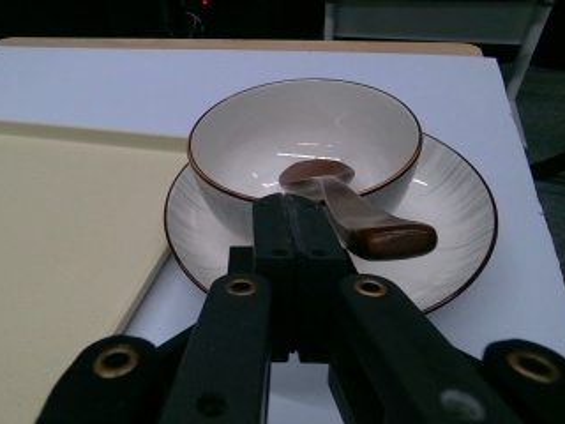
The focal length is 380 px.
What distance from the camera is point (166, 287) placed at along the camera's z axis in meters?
0.21

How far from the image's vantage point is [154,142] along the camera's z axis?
313 mm

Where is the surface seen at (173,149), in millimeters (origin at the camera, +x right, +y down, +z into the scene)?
(-90, -52, 309)

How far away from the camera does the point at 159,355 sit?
2.47 inches

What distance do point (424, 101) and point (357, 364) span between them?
0.34 metres

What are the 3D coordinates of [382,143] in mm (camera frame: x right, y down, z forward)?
(54, -38, 217)

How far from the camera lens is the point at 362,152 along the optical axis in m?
0.23

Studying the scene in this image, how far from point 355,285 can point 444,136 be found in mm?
274

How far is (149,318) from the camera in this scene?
0.649 ft

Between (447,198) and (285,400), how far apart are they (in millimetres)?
147

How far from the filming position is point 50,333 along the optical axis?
0.627 feet

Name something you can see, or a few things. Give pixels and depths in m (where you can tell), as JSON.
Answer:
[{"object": "spoon", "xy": [354, 216]}, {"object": "plate", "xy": [459, 204], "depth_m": 0.226}]

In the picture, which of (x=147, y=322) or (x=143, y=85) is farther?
(x=143, y=85)

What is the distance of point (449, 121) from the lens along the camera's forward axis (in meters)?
0.33

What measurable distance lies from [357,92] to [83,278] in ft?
0.64

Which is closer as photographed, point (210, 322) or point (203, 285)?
point (210, 322)

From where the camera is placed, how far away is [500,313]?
0.656ft

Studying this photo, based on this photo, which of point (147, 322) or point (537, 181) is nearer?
point (147, 322)
